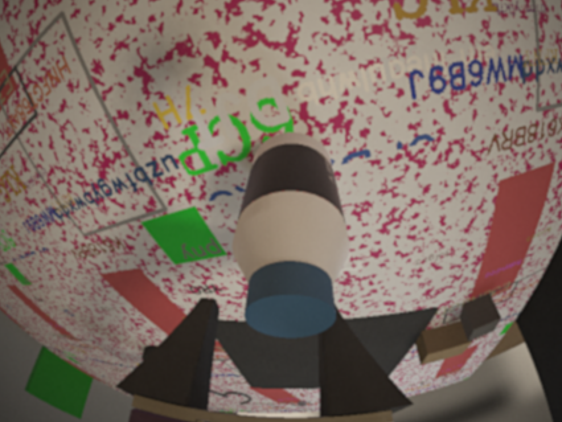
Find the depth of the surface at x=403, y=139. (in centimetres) Roughly 14.4 cm.
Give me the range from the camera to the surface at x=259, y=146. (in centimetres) Roughly 15.1 cm.
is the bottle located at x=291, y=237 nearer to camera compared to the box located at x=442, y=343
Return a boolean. True
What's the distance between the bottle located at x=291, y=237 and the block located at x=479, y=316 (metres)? Roughly 0.292 m.
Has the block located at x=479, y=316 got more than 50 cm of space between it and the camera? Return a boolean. False
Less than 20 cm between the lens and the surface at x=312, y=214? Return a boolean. True
